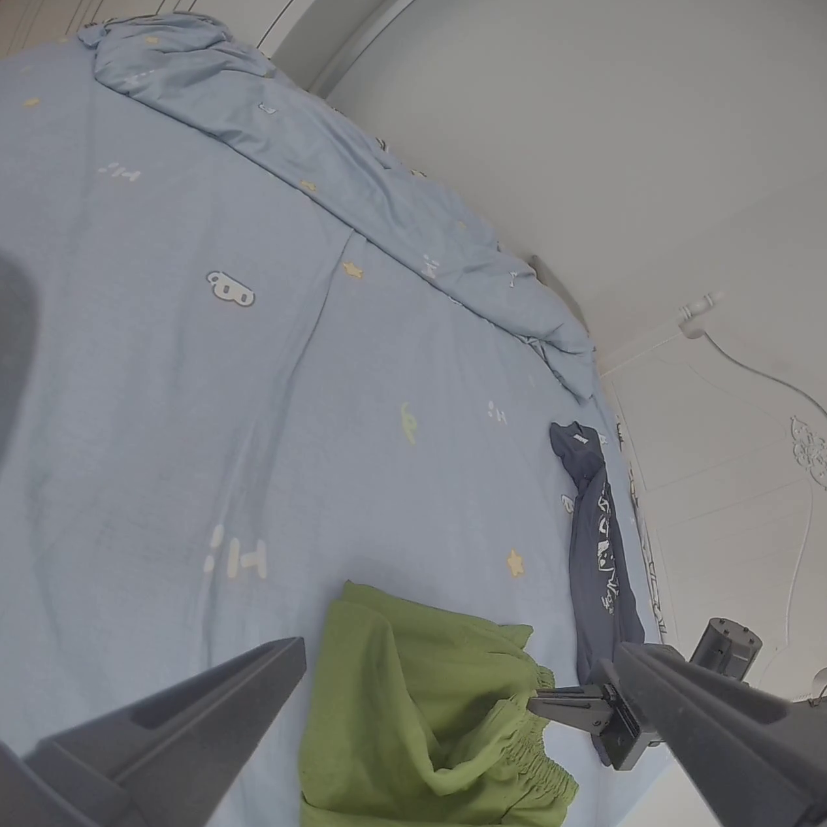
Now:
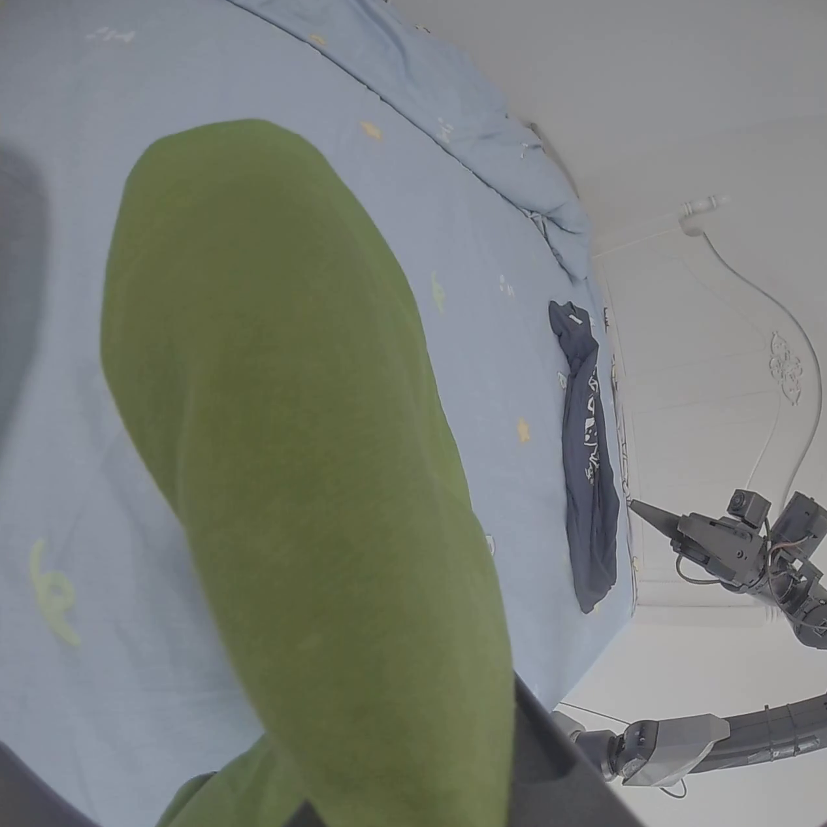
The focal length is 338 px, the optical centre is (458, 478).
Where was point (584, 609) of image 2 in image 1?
[606, 760]
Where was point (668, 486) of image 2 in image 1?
[704, 603]
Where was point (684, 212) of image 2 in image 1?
[682, 316]
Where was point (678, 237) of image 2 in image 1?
[680, 341]
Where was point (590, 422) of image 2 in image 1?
[604, 546]
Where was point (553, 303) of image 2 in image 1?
[554, 425]
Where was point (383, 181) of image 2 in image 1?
[358, 317]
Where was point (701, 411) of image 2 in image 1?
[731, 516]
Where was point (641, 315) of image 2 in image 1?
[655, 426]
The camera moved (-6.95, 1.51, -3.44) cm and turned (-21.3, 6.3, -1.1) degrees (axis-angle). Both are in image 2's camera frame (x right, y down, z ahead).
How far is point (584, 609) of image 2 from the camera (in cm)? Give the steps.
Same point in image 1: (606, 760)
Lens distortion: too large to triangulate
Estimated depth ~ 60.4 cm
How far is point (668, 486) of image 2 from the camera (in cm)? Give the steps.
Same point in image 1: (704, 603)
Lens distortion: too large to triangulate
Estimated depth ~ 92.6 cm
